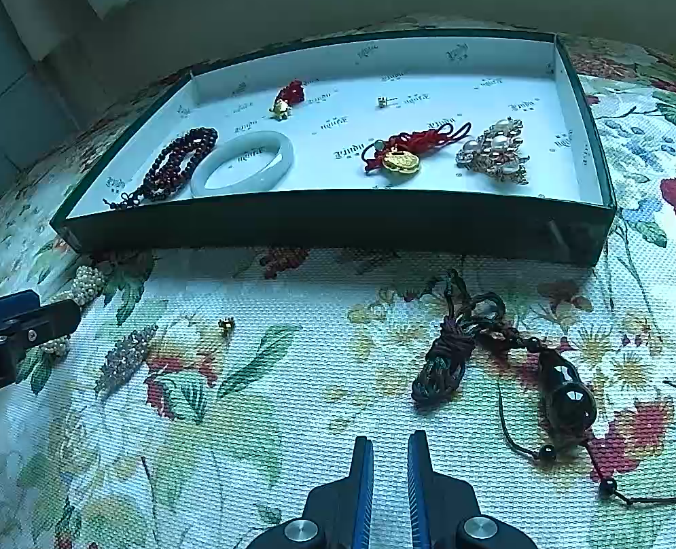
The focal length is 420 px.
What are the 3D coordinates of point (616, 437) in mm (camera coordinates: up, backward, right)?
(-52, -110, 94)

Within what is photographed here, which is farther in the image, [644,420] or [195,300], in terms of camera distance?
[195,300]

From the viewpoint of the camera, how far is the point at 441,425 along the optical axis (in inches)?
5.16

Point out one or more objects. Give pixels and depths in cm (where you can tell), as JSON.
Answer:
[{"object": "dark cord necklace", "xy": [568, 403]}, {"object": "pearls", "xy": [87, 282], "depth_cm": 22.6}, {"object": "crystal clip", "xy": [128, 353], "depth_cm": 18.2}, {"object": "tray", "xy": [332, 224], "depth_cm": 18.3}]

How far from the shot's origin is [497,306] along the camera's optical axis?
0.499 ft

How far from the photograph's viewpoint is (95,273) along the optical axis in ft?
0.760

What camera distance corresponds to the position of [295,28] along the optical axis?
0.524 m

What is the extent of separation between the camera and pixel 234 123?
320 millimetres

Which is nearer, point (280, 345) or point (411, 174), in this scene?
point (280, 345)

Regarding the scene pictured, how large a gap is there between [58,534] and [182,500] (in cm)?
8.3

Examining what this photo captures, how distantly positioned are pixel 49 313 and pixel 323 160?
17.5cm

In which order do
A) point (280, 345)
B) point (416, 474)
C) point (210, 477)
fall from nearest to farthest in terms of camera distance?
point (416, 474) < point (210, 477) < point (280, 345)

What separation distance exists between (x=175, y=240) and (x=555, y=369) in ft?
0.663

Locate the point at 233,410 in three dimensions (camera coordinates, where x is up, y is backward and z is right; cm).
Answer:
(-5.2, -15.6, -4.3)

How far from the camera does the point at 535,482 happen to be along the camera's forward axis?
0.109 m

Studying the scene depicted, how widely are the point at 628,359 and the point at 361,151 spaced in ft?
0.599

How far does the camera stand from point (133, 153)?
316 mm

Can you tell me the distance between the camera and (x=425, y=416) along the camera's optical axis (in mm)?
135
